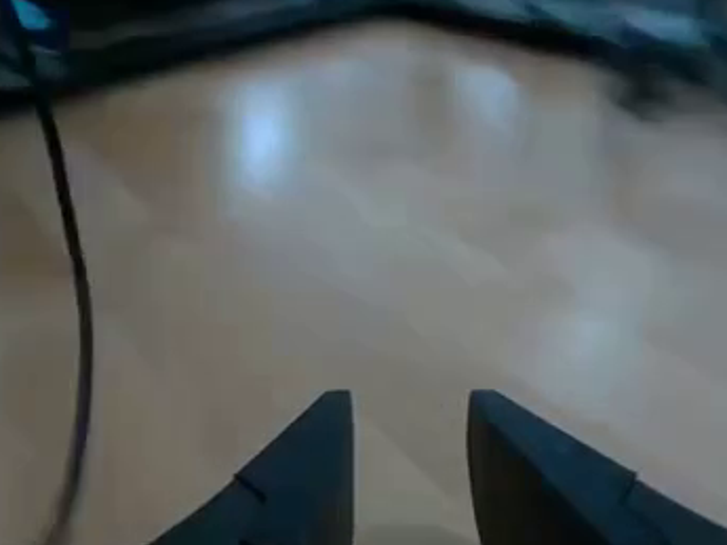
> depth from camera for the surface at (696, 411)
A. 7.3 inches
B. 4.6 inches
A
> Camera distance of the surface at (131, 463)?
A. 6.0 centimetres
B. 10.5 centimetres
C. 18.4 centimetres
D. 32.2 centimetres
C
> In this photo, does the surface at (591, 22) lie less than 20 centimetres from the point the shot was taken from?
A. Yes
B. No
B
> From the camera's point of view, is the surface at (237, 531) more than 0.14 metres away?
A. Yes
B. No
B
